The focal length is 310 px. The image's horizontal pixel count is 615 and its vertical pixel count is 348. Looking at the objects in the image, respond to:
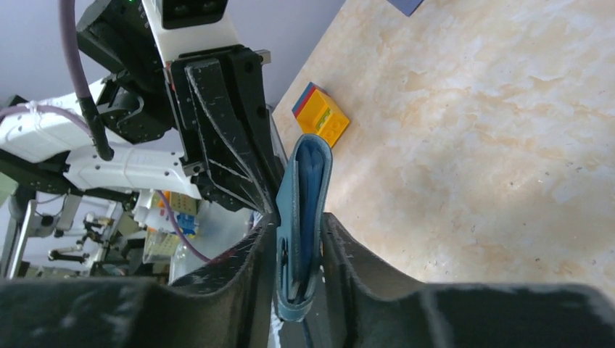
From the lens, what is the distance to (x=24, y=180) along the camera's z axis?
43.1 centimetres

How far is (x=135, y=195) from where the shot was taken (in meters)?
1.385

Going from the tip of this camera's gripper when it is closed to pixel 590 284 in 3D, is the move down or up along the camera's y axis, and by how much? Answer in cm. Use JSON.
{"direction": "down", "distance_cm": 5.1}

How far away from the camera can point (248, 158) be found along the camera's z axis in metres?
0.220

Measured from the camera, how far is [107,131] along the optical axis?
33.2cm

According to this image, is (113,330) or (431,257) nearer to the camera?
(113,330)

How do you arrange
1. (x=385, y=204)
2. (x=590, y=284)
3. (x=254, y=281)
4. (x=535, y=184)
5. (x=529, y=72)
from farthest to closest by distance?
(x=385, y=204) → (x=529, y=72) → (x=535, y=184) → (x=590, y=284) → (x=254, y=281)

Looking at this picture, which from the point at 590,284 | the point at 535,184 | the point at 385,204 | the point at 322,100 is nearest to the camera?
the point at 590,284

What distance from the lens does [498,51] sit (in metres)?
0.313

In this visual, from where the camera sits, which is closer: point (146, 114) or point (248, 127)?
point (248, 127)

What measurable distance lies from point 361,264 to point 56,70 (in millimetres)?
766

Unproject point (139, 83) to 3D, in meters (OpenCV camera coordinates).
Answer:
(-0.153, -0.085, 0.283)

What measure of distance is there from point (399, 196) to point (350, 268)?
0.290m

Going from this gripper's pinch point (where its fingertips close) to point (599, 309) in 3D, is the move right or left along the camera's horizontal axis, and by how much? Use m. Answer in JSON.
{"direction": "right", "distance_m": 0.034}

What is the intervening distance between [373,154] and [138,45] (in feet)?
0.941

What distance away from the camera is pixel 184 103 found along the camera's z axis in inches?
8.71

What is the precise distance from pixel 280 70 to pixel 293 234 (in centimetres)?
64.5

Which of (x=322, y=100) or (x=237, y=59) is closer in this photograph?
(x=237, y=59)

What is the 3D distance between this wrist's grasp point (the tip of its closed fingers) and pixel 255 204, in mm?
96

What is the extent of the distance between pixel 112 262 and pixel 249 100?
3141 mm

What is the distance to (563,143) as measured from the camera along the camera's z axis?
24.2cm

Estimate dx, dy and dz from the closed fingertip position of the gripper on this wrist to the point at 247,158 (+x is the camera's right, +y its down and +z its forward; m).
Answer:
(-0.038, -0.033, 0.071)

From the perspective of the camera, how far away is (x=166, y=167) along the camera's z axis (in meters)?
0.458

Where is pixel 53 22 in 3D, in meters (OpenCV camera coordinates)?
(-0.462, -0.280, 0.562)

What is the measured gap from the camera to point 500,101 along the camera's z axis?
295 millimetres

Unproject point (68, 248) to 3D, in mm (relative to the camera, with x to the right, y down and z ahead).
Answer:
(-1948, 588, 2523)
